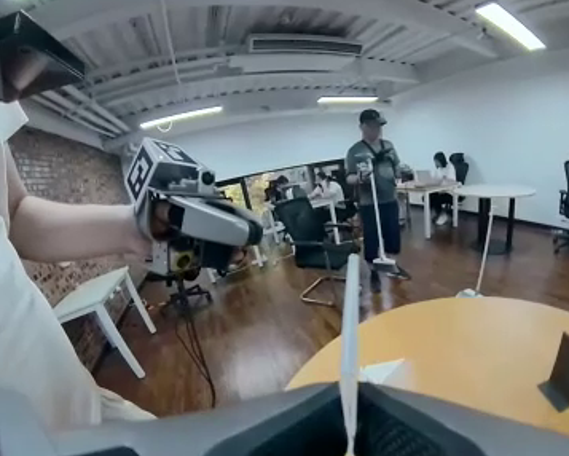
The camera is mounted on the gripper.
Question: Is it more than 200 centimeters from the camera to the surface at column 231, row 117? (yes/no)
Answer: yes

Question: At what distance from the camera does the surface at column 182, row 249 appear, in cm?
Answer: 30 centimeters

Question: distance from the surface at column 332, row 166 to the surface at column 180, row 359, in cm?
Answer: 524 centimeters

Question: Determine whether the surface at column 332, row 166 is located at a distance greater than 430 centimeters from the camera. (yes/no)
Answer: yes

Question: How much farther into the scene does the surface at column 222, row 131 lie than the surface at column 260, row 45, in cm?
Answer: 271 centimeters

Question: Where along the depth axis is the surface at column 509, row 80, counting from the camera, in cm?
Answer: 230 centimeters

